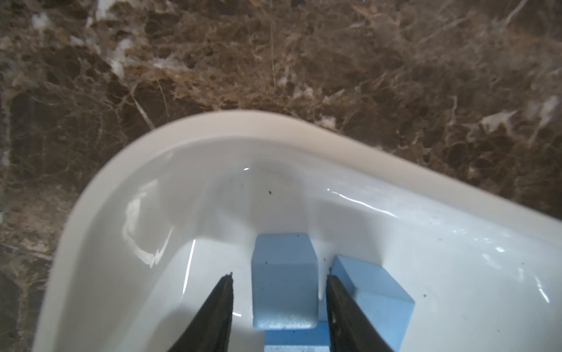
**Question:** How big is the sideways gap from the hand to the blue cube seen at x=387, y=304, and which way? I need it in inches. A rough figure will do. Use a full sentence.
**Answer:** For the fingers to line up with the blue cube seen at x=387, y=304, the hand should shift 2 inches to the right.

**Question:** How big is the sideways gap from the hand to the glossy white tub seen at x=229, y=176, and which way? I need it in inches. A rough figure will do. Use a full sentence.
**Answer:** For the fingers to line up with the glossy white tub seen at x=229, y=176, the hand should shift 1 inch to the left.

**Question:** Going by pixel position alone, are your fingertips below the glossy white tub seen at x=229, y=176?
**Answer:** Yes.

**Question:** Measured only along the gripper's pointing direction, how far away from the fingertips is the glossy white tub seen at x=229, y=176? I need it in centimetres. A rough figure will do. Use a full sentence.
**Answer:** Along the tool axis, the glossy white tub seen at x=229, y=176 sits beyond the tool tip by 3 centimetres.

